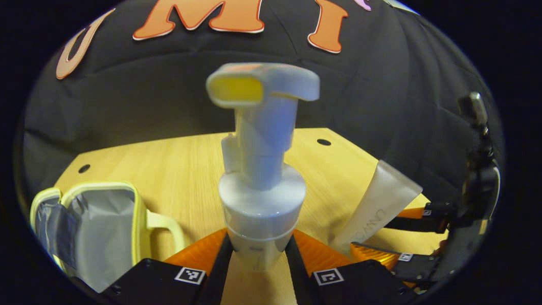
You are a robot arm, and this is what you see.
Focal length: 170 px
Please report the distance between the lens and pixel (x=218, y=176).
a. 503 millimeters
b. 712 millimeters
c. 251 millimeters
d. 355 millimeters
d. 355 millimeters
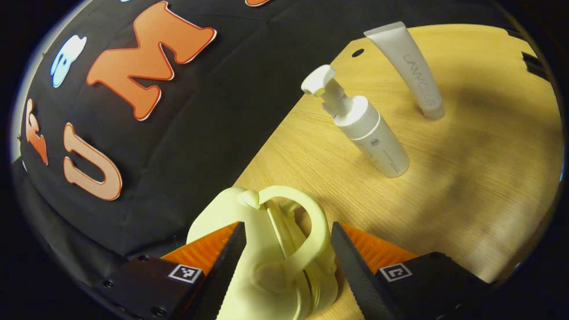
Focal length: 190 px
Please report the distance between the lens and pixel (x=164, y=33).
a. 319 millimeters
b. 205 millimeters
a. 319 millimeters
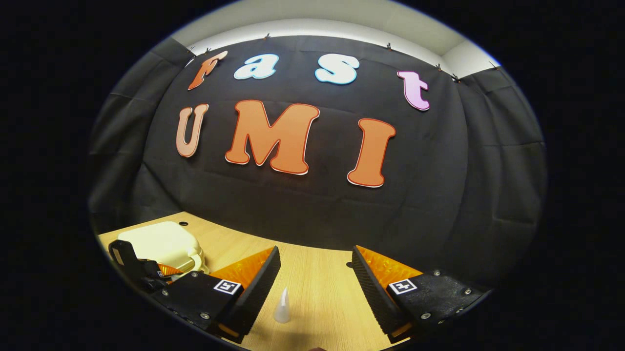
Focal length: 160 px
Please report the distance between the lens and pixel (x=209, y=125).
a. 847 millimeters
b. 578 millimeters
b. 578 millimeters
